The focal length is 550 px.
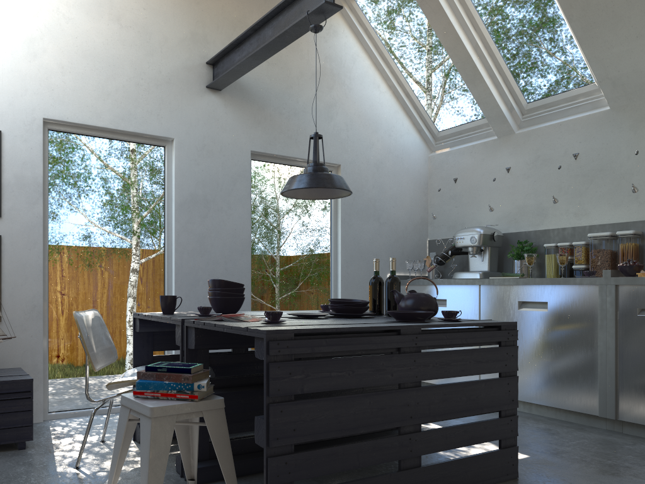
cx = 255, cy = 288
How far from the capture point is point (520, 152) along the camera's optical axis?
4.88m

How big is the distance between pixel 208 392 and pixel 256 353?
32 cm

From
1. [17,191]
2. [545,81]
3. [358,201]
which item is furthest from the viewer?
[358,201]

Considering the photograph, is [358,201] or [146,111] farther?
[358,201]

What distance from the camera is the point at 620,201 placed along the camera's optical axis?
13.7 feet

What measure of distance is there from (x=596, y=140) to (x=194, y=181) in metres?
3.18

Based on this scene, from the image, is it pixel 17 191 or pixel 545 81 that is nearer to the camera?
pixel 17 191

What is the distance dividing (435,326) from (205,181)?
254 cm

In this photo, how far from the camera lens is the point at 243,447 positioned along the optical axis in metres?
2.87

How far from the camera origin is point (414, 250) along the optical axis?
5678 millimetres

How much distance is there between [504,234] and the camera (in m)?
5.00

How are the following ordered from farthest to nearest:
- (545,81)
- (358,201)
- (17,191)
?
(358,201), (545,81), (17,191)

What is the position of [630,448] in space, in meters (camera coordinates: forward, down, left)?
(3.35, 0.97, -2.28)

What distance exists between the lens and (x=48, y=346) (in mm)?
3954

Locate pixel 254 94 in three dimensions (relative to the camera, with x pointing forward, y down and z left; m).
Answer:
(4.72, -1.66, -0.02)

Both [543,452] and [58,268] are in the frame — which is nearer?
[543,452]

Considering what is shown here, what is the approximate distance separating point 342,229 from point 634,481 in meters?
3.06

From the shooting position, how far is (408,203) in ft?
18.5

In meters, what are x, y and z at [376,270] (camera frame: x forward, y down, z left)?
(3.34, -0.11, -0.74)

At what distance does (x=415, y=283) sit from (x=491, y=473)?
2.69 metres

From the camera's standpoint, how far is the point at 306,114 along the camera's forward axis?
4.99 meters

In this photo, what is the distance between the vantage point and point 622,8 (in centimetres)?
368

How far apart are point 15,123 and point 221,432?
2726mm
